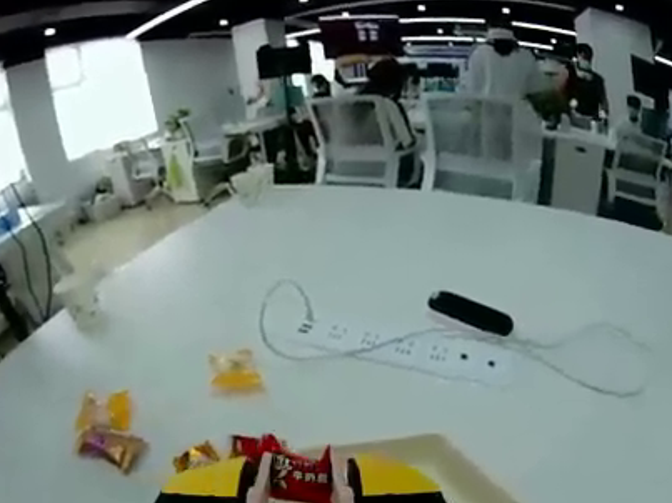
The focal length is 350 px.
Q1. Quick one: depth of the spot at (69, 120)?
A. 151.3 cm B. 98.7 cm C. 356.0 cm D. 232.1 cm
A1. C

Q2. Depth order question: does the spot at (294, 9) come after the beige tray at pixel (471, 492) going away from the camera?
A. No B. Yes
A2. B

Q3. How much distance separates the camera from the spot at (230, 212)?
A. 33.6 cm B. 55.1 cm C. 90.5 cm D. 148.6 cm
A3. C

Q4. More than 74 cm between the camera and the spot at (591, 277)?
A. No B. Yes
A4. A

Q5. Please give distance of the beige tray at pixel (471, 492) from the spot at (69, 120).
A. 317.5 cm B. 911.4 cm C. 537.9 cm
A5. C

